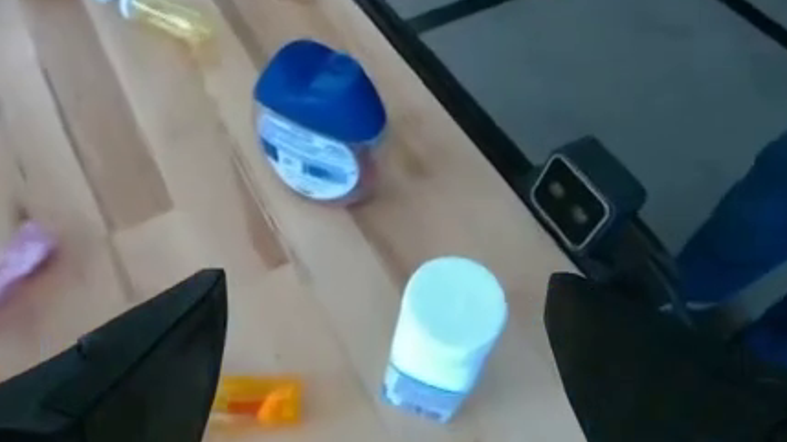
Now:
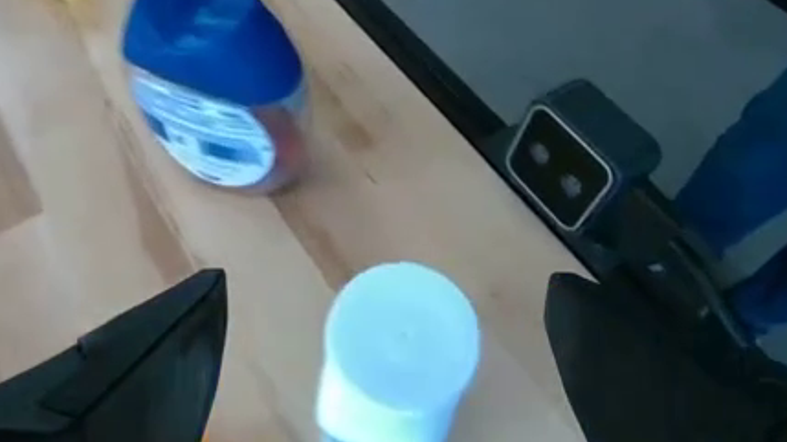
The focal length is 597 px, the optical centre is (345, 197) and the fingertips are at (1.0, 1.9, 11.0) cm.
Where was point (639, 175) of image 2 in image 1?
[630, 211]
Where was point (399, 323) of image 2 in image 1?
[452, 295]
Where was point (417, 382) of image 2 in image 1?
[465, 332]
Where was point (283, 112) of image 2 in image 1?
[366, 147]
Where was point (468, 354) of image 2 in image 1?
[499, 319]
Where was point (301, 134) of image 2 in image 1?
[376, 163]
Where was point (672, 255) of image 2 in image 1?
[649, 270]
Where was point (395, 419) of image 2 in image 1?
[449, 355]
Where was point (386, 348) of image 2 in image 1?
[442, 309]
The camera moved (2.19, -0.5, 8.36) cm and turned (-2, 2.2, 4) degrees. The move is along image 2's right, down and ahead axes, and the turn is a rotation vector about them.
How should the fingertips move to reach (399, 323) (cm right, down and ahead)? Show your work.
Match in image 1: (452, 295)
Lens distortion: small
Without the rotation = (452, 295) rotated by (2, -2.2, -4) degrees = (434, 266)
Shift in y = 266 - 323 = -57 px
Pixels from centre = 266 - 197 = 69 px
Depth = (focal length × move down - pixels from centre × move ahead) / shift = (597 × (-0.5) - 69 × 8.36) / (-57) = (-298.5 - 576.84) / (-57) = -875.34 / (-57) = 15.4 cm
Right of the camera = (x - centre x) × depth / focal length = (399 - 345) × 15.4 / 597 = 1.4 cm
Down from the camera = (y - centre y) × depth / focal length = (323 - 197) × 15.4 / 597 = 3.3 cm
From the fingertips = (right, down, depth) - fingertips = (1.4, 3.3, 15.4) - (1.0, 1.9, 11.0) = (0.4, 1.4, 4.4) cm
Between the fingers? no
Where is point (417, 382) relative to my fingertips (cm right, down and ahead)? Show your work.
Match in image 1: (465, 332)
Lens distortion: small
Without the rotation = (465, 332) rotated by (2, -2.2, -4) degrees = (449, 302)
Shift in y = 302 - 382 = -80 px
Pixels from centre = 302 - 197 = 105 px
Depth = (focal length × move down - pixels from centre × move ahead) / shift = (597 × (-0.5) - 105 × 8.36) / (-80) = (-298.5 - 877.8) / (-80) = -1176.3 / (-80) = 14.7 cm
Right of the camera = (x - centre x) × depth / focal length = (417 - 345) × 14.7 / 597 = 1.8 cm
Down from the camera = (y - centre y) × depth / focal length = (382 - 197) × 14.7 / 597 = 4.6 cm
From the fingertips = (right, down, depth) - fingertips = (1.8, 4.6, 14.7) - (1.0, 1.9, 11.0) = (0.8, 2.7, 3.7) cm
Between the fingers? no
